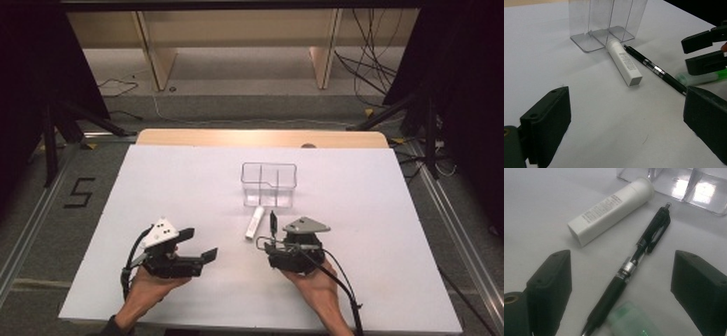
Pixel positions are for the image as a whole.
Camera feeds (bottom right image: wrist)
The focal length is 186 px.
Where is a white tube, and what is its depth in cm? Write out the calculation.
Pixel: (610, 214)
Edges: (605, 199), (619, 220)
Apparent size = √((619 − 605)² + (220 − 199)²) = 25 px
Actual size ≈ 2.5 cm
Depth = focal length × actual size ÷ apparent size = 186 × 2.5 ÷ 25 = 18.6 cm
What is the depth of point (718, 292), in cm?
6.6
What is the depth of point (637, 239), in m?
0.172
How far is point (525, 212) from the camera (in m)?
0.203
